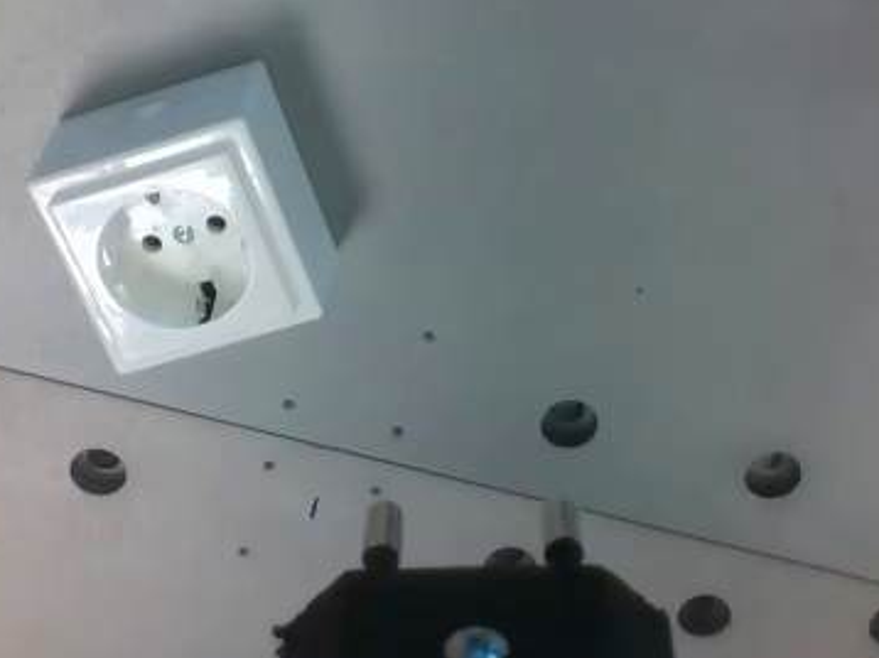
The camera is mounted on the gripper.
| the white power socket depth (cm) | 40.4 |
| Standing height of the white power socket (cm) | 4.8 |
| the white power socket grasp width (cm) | 6.9 |
